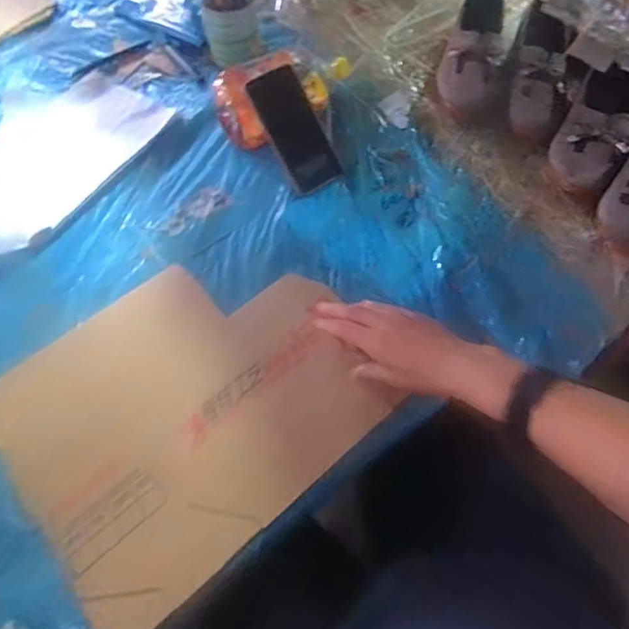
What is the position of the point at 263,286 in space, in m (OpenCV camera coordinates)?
(-0.063, -0.038, 0.585)

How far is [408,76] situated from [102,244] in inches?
19.89

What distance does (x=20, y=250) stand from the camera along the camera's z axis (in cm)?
60.1

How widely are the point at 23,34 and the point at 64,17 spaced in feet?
0.25

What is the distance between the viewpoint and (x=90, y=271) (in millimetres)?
602

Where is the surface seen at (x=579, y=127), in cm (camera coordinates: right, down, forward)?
(34.6, -24.4, 55.8)

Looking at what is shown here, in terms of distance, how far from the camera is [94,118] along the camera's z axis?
0.71 m

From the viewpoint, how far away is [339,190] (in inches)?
24.46

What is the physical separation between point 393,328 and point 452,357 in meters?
0.07

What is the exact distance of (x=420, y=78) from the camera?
66.8 centimetres

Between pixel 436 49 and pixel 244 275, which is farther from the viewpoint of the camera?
pixel 436 49

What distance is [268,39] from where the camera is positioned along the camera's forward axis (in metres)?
0.73

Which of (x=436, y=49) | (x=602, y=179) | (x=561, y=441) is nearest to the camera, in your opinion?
(x=561, y=441)

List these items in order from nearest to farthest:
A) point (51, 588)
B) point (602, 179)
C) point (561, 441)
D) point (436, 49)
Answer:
1. point (561, 441)
2. point (51, 588)
3. point (602, 179)
4. point (436, 49)

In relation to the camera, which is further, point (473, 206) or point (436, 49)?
point (436, 49)

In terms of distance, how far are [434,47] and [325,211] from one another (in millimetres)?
349

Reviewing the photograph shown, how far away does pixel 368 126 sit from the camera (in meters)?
0.66

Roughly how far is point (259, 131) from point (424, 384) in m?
0.41

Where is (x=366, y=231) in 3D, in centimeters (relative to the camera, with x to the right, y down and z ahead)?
(7.0, -11.0, 59.0)

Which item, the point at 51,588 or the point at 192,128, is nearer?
the point at 51,588

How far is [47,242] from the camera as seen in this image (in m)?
0.61

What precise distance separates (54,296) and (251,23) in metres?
0.51

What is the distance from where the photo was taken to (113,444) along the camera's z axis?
51.4cm
